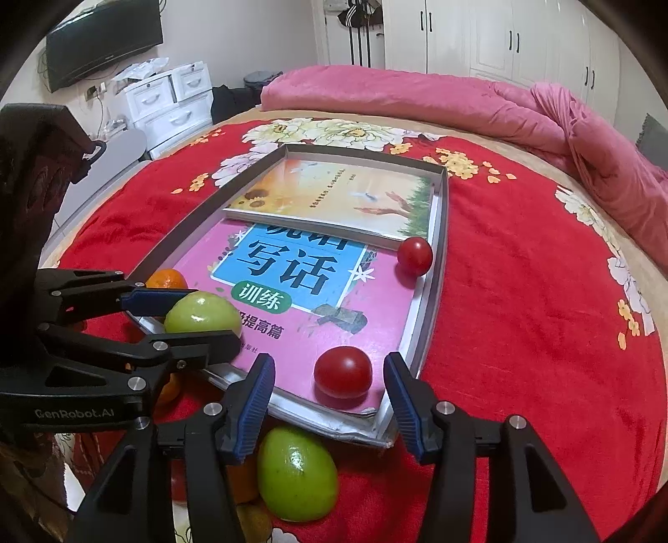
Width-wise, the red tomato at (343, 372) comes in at 0.031 m.
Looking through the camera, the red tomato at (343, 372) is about 0.122 m away.
